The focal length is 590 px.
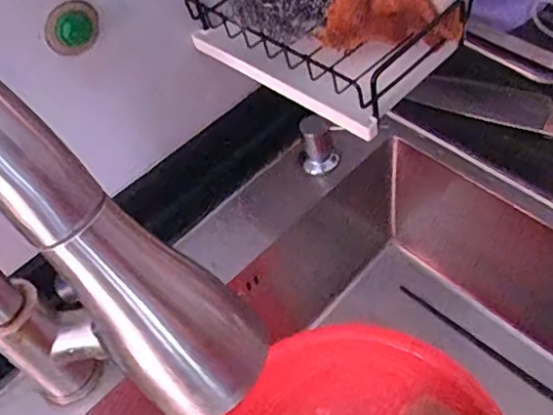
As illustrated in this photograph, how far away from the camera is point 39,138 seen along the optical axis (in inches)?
7.40

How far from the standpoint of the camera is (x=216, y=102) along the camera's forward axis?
53.4 centimetres

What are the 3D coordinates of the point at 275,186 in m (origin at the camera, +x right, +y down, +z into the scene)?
(0.000, -0.022, 0.613)

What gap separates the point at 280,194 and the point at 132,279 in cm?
40.5

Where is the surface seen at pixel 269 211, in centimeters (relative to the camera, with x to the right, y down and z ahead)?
(-0.6, 0.3, 61.1)

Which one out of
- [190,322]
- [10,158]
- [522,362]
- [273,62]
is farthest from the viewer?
[522,362]

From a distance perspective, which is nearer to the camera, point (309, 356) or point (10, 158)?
point (10, 158)

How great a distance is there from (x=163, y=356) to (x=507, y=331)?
538mm

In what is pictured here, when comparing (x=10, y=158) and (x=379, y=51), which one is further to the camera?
(x=379, y=51)

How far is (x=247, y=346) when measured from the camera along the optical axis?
0.813 feet

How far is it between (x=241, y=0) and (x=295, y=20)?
4.3cm

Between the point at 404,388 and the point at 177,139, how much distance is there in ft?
1.07

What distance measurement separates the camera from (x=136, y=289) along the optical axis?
217 millimetres

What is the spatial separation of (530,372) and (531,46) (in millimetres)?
359

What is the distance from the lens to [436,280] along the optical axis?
72.2cm

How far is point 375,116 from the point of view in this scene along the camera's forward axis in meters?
0.41

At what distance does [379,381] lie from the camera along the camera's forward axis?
0.59m

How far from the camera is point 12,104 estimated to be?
184 millimetres

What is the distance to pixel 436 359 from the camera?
57.8 cm

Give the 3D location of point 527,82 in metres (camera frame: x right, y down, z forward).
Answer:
(0.271, -0.135, 0.614)

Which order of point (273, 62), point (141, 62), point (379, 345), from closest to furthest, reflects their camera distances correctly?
point (273, 62) < point (141, 62) < point (379, 345)

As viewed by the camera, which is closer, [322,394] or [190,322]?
[190,322]

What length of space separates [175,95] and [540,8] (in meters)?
0.41
